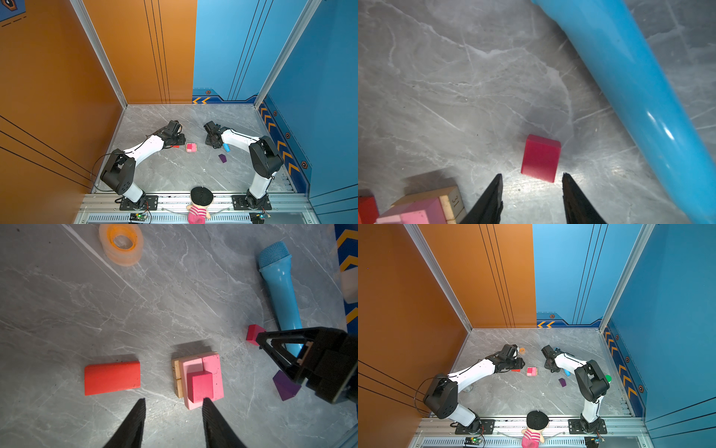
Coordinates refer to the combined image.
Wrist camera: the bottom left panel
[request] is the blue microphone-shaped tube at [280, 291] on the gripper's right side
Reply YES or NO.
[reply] YES
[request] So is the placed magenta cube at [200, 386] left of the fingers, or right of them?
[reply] Right
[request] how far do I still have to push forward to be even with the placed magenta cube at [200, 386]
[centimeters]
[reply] 5.1 cm
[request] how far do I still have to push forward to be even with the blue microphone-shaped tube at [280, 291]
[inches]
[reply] 7.3 in
